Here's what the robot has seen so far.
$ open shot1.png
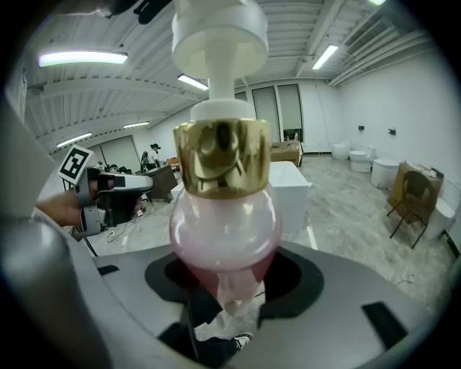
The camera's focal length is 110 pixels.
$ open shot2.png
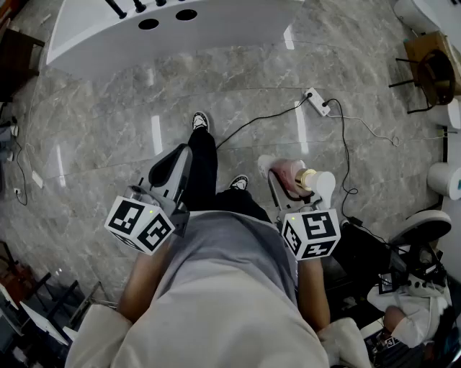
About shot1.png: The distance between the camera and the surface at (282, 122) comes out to 3.5 metres.
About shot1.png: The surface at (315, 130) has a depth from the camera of 3.2 metres.
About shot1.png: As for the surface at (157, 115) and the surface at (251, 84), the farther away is the surface at (157, 115).
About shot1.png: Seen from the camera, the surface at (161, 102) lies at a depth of 3.2 metres.
